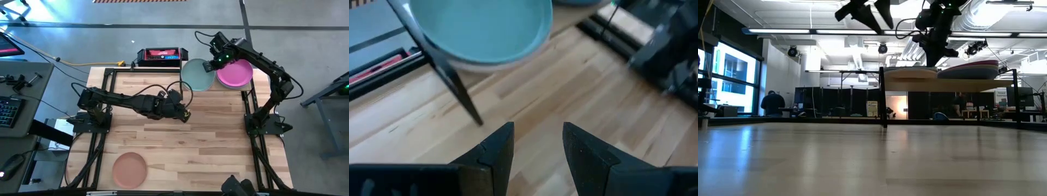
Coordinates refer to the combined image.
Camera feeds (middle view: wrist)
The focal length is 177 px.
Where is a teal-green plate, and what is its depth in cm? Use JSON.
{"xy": [479, 27], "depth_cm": 25.3}
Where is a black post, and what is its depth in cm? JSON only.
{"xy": [452, 82], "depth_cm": 19.8}
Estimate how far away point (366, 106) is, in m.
0.349
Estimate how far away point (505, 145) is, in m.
0.076
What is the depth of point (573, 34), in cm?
51.3
